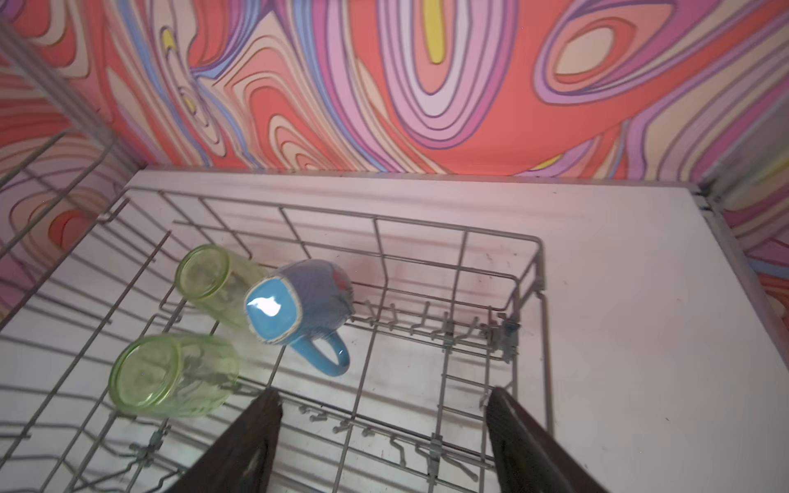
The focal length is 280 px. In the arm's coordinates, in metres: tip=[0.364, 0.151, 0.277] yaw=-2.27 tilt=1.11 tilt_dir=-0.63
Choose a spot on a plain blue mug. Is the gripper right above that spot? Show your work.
Plain blue mug: pixel (300, 303)
Spot straight below the gripper: (408, 444)
Gap right in the image: about -0.074 m
Gap up in the image: about 0.084 m
Image right, in the arm's axes = (cos(yaw), sin(yaw)) = (cos(-2.27), sin(-2.27)) = (-0.644, -0.765)
Image up, in the arm's axes = (-sin(yaw), cos(yaw)) = (0.765, -0.644)
Move = gap right * image right + gap up * image up = -0.074 * (-0.644, -0.765) + 0.084 * (0.765, -0.644) = (0.112, 0.003) m
New position = tip + move = (0.364, 0.151) + (0.112, 0.003) = (0.476, 0.154) m
Length of the move = sqrt(0.112^2 + 0.003^2) = 0.112 m
Lined up (within 0.02 m)? 0.112 >= 0.02, so no
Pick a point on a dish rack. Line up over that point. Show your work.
Dish rack: pixel (384, 428)
Spot straight below the gripper: (408, 444)
Gap right in the image: about -0.026 m
Gap up in the image: about 0.016 m
Image right, in the arm's axes = (cos(yaw), sin(yaw)) = (cos(-2.27), sin(-2.27)) = (-0.644, -0.765)
Image up, in the arm's axes = (-sin(yaw), cos(yaw)) = (0.765, -0.644)
Move = gap right * image right + gap up * image up = -0.026 * (-0.644, -0.765) + 0.016 * (0.765, -0.644) = (0.029, 0.010) m
New position = tip + move = (0.364, 0.151) + (0.029, 0.010) = (0.393, 0.161) m
Length of the move = sqrt(0.029^2 + 0.010^2) = 0.031 m
Lined up before moving (within 0.02 m)? 0.031 >= 0.02, so no
